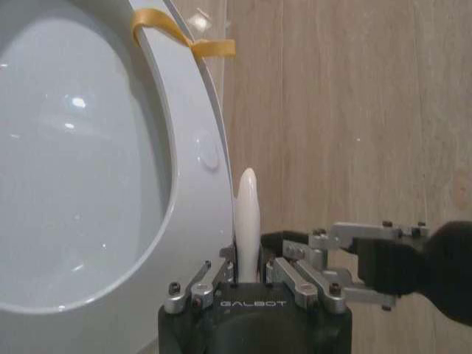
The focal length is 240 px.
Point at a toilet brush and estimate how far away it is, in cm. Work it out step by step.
Position in the image: (246, 221)
Opposite edges: (235, 225), (260, 225)
Span in pixels = 260 - 235 = 25 px
Real span ≈ 2.1 cm
Distance from the camera = focal length × real span / span in pixels = 240 × 2.1 / 25 = 20.2 cm
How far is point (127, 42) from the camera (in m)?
0.32
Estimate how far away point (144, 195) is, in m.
0.29
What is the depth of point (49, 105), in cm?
25.3
